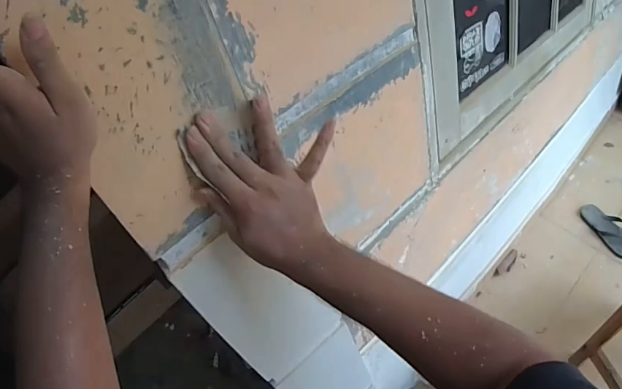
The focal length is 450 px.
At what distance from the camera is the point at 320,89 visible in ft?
1.861

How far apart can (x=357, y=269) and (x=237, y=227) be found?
0.388 feet

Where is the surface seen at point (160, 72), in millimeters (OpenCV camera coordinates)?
(-122, -99, 338)

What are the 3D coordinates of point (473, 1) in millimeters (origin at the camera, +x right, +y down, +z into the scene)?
(284, -356, 719)

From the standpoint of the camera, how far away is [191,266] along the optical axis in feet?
1.502

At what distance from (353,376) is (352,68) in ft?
2.027

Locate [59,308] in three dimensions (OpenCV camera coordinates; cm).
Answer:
(-17.1, 7.2, 25.9)

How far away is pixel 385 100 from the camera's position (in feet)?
2.133

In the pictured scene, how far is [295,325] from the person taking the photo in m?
0.639

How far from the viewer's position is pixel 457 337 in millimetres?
384

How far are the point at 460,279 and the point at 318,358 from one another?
0.665 m

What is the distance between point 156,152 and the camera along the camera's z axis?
369 mm

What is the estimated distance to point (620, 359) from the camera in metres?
0.987

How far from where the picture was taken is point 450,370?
38.4 cm

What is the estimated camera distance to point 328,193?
65.9cm
